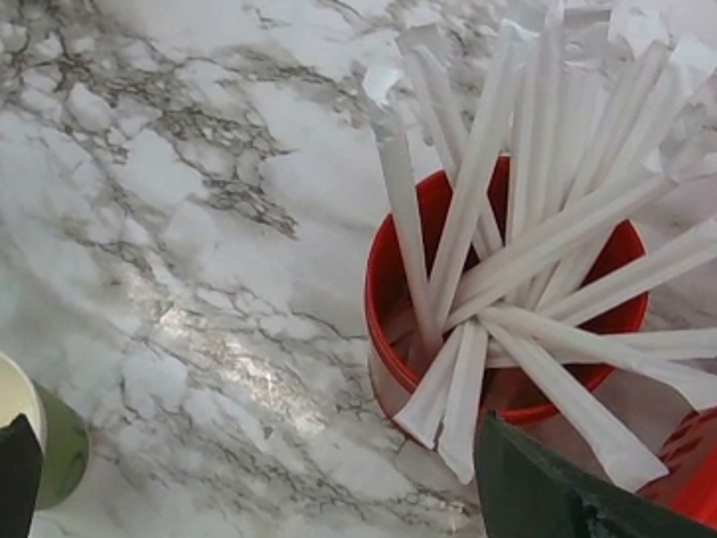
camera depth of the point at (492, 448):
14.1 cm
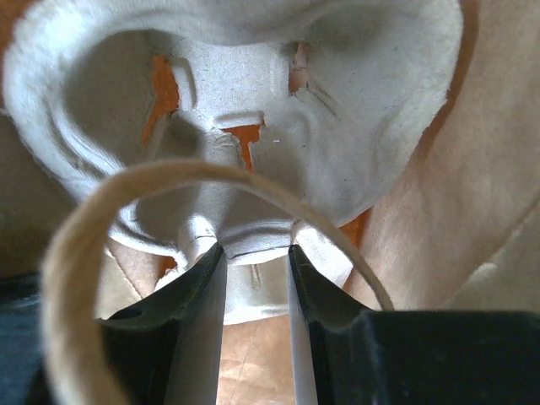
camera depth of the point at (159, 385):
6.1 cm
